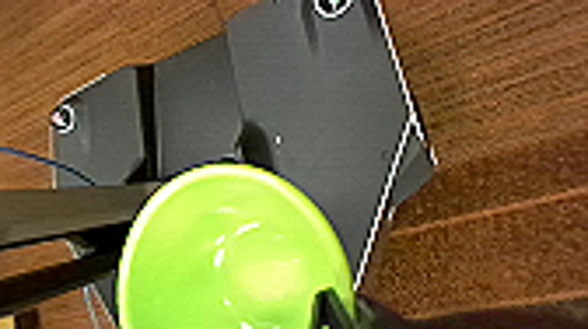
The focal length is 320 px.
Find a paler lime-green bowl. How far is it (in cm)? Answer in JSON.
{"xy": [232, 253], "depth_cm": 16.7}
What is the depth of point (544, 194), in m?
0.57
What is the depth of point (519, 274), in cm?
58.4
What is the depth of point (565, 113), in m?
0.57
